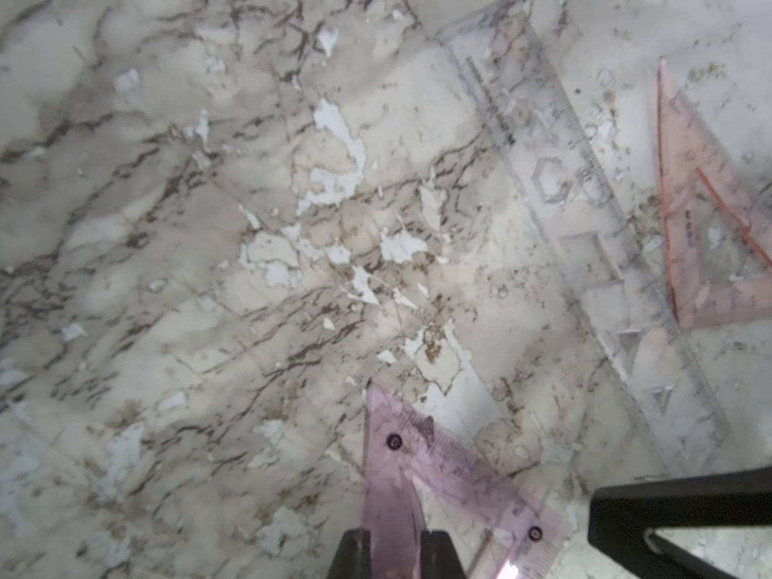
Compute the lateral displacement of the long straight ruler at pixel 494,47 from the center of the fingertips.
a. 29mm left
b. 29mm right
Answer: b. 29mm right
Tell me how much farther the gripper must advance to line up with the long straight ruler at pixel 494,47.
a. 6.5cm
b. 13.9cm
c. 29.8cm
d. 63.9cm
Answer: a. 6.5cm
